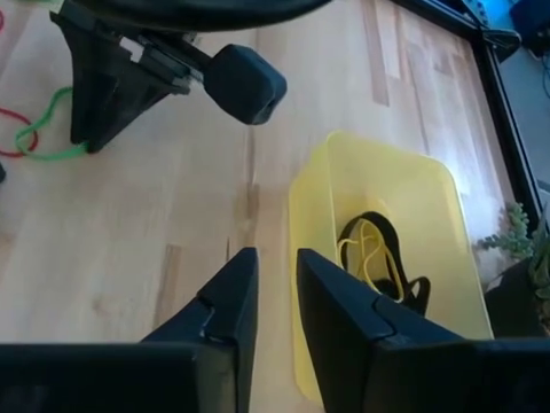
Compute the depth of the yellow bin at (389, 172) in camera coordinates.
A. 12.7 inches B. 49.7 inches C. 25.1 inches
A. 12.7 inches

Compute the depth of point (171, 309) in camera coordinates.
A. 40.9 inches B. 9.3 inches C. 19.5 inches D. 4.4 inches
B. 9.3 inches

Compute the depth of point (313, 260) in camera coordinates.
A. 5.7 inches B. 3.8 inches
B. 3.8 inches

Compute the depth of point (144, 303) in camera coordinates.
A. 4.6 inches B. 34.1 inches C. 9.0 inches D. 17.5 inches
C. 9.0 inches

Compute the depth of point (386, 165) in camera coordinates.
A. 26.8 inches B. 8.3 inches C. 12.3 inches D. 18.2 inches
C. 12.3 inches

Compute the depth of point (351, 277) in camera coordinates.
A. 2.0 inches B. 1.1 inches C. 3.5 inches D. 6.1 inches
C. 3.5 inches

